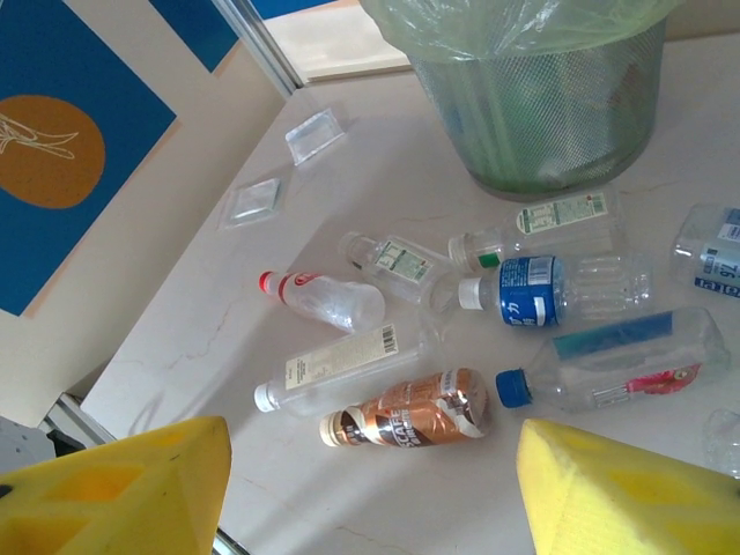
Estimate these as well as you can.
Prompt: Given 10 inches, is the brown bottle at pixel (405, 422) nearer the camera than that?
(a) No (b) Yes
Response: a

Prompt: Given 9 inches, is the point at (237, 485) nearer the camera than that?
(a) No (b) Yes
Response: a

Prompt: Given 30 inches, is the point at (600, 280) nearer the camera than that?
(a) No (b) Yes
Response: b

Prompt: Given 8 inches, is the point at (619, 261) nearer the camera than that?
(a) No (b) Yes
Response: a

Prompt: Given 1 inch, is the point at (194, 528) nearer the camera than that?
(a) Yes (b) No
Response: b

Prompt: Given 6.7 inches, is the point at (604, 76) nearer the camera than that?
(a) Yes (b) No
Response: b

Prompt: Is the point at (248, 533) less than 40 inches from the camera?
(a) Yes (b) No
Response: a

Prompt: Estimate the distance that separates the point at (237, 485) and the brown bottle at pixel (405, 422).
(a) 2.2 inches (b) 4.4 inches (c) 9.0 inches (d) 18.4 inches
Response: c

